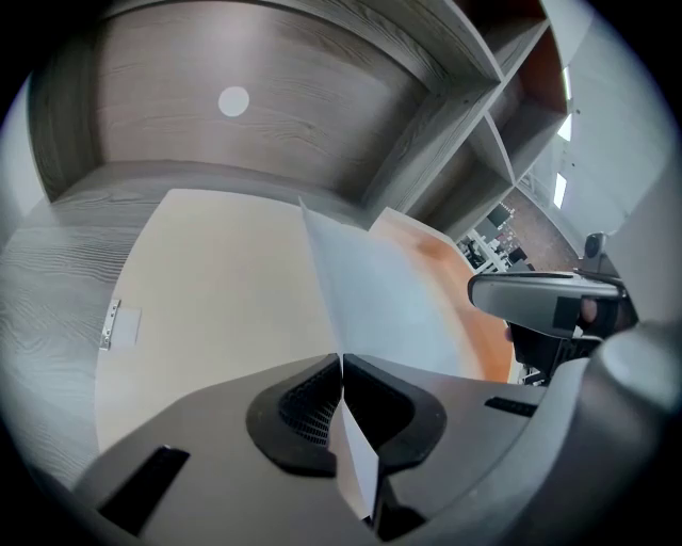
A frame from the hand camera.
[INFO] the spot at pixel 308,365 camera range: 0.09 m.
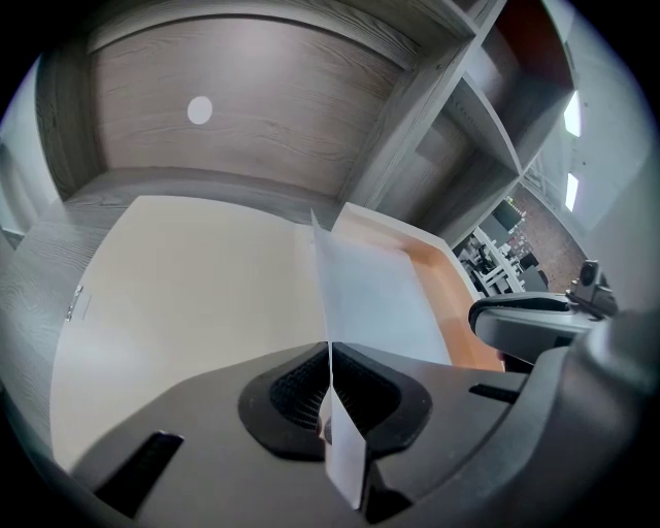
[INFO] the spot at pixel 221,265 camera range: 0.14 m.
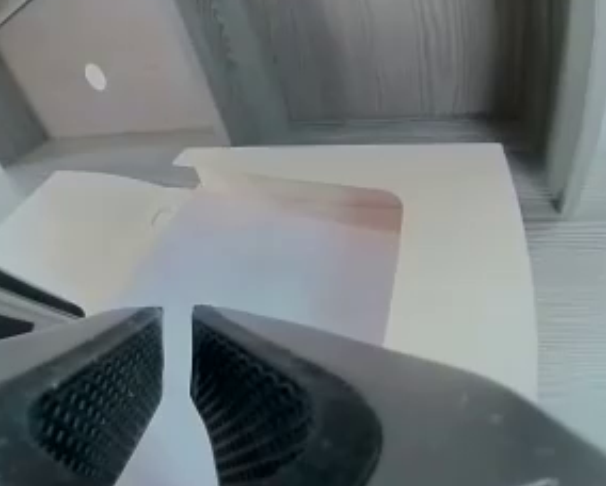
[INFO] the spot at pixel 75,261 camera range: 0.27 m.
